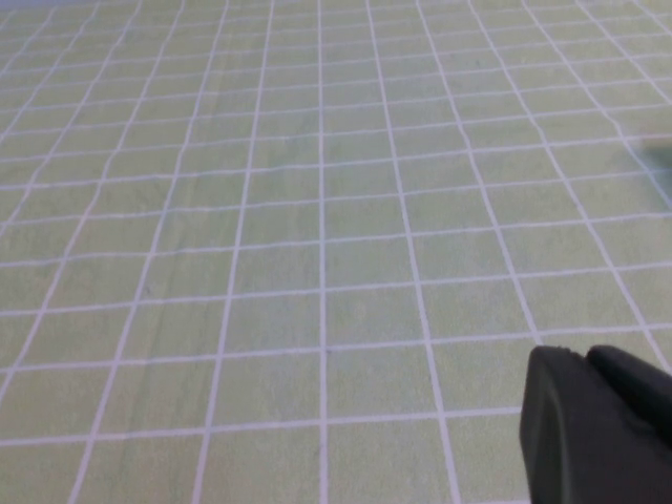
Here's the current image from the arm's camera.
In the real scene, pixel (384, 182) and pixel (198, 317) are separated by 14.9 centimetres, point to point.
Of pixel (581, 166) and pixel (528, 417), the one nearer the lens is pixel (528, 417).
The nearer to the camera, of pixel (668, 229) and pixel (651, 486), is pixel (651, 486).
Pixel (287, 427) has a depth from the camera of 26.5 centimetres.
